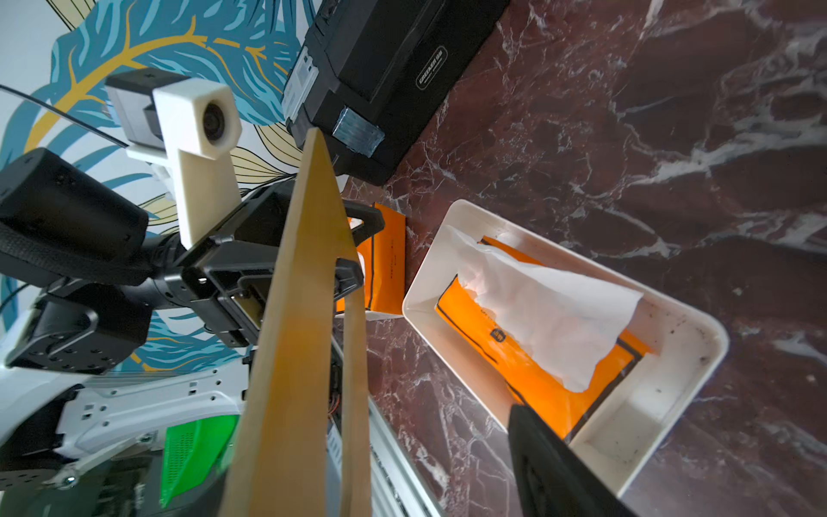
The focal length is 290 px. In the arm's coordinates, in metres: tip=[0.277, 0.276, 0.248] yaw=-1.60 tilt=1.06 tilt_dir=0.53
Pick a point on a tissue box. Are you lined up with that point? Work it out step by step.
Tissue box: pixel (551, 392)
Going straight down, the gripper lands at: (563, 399)
Gap right in the picture ≈ -0.007 m
Gap up in the picture ≈ 0.004 m
Picture right, in the arm's axes = (cos(yaw), sin(yaw)) = (cos(-1.60), sin(-1.60)) = (-0.029, -1.000)
Picture up, in the arm's axes = (-sin(yaw), cos(yaw)) = (1.000, -0.029)
Move = gap right × picture right + gap up × picture up = -0.007 × (-0.029, -1.000) + 0.004 × (1.000, -0.029) = (0.004, 0.007) m
New position = tip + move = (0.277, 0.276) + (0.004, 0.007) = (0.281, 0.283) m
Distance to move = √(0.004² + 0.007²) = 0.008 m
Lined up (within 0.02 m)? 0.008 < 0.02, so yes
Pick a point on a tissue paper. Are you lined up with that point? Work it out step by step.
Tissue paper: pixel (550, 309)
Going straight down, the gripper lands at: (563, 399)
Gap right in the picture ≈ 0.002 m
Gap up in the picture ≈ 0.057 m
Picture right, in the arm's axes = (cos(yaw), sin(yaw)) = (cos(-1.60), sin(-1.60)) = (-0.029, -1.000)
Picture up, in the arm's axes = (-sin(yaw), cos(yaw)) = (1.000, -0.029)
Move = gap right × picture right + gap up × picture up = 0.002 × (-0.029, -1.000) + 0.057 × (1.000, -0.029) = (0.057, -0.004) m
New position = tip + move = (0.277, 0.276) + (0.057, -0.004) = (0.334, 0.272) m
Distance to move = √(0.057² + (-0.004)²) = 0.057 m
Lined up (within 0.02 m)? 0.057 ≥ 0.02, so no
